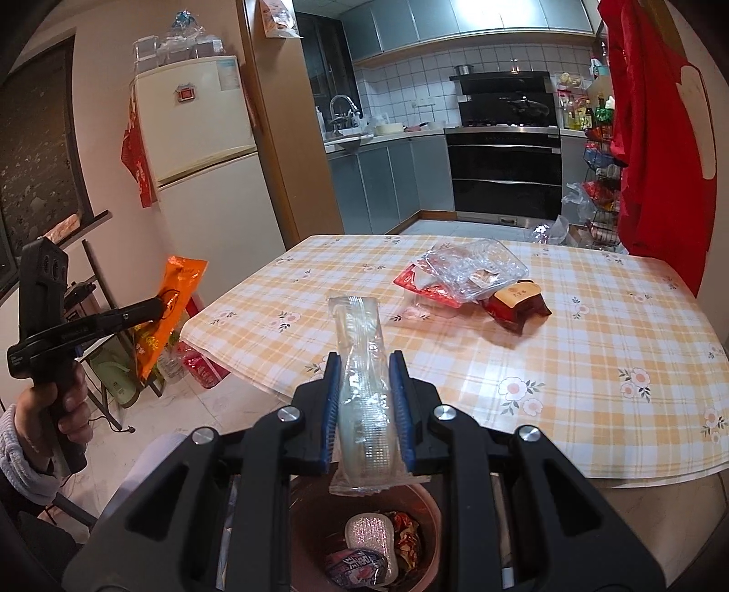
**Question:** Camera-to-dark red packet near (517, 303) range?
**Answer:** roughly 14.5 in

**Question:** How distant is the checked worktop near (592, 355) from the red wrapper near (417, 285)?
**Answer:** roughly 12.4 in

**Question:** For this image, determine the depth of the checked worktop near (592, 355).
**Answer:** roughly 11.9 in

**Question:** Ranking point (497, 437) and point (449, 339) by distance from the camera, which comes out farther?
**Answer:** point (449, 339)

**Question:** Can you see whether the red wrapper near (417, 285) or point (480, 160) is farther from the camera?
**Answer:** point (480, 160)

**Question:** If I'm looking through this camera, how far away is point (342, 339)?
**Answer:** roughly 5.1 in

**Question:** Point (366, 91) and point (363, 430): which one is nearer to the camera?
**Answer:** point (363, 430)

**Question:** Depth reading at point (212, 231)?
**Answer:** roughly 38.8 in

